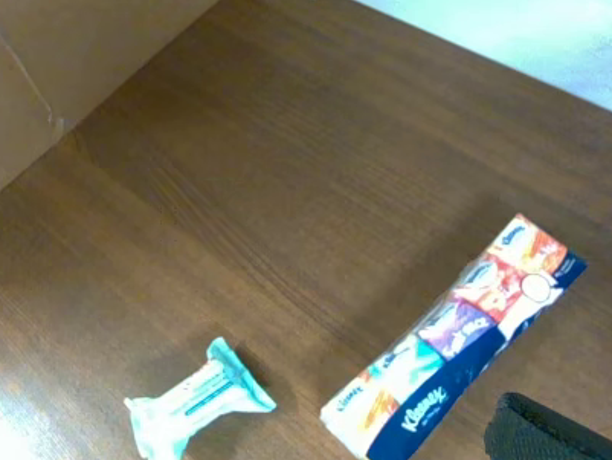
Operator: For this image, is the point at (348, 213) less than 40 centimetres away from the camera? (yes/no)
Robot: no
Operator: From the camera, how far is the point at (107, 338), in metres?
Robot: 0.497
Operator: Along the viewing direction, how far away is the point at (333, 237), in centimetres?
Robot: 55.0
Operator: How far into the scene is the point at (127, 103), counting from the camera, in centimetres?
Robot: 65.3
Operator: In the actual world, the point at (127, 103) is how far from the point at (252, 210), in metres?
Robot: 0.248
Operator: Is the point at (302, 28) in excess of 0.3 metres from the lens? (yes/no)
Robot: yes
